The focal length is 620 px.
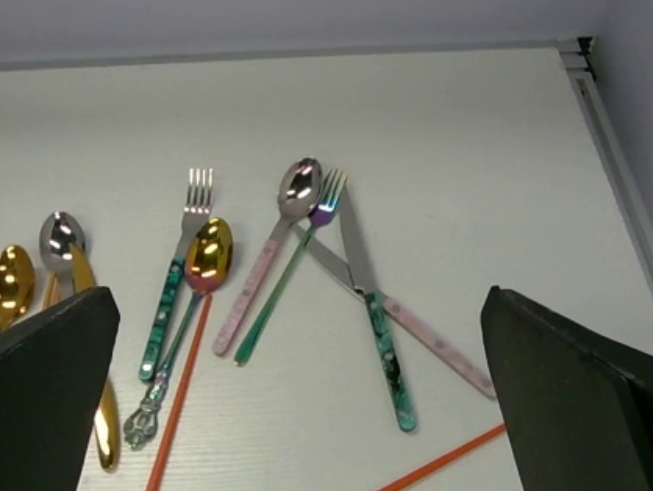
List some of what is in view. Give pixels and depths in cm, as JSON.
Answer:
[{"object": "orange-red chopstick", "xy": [413, 479], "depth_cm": 44.4}, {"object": "teal-handled fork", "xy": [177, 272], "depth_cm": 54.0}, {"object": "pink-handled spoon", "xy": [266, 261], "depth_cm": 54.6}, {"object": "teal-handled knife", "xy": [378, 311], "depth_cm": 51.1}]

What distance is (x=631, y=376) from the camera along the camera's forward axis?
0.091 metres

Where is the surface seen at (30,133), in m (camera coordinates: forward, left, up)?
(0.657, 0.327, 0.123)

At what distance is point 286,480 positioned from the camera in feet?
1.469

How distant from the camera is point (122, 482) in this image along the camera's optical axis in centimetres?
44.8

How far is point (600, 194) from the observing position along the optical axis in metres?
0.586

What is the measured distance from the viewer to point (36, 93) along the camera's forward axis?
69.6 centimetres

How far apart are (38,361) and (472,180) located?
0.537 m

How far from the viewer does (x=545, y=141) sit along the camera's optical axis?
627mm

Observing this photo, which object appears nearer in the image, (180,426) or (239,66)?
(180,426)

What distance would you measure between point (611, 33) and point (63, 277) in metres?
0.636

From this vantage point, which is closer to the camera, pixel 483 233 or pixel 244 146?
pixel 483 233

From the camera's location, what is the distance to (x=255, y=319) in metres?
0.519

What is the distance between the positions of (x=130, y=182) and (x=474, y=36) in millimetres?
439

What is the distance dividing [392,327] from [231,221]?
183mm

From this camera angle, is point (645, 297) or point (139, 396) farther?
point (645, 297)

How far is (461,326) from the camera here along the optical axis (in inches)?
20.21

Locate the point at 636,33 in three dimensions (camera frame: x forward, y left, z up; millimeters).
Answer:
(639, -321, 220)
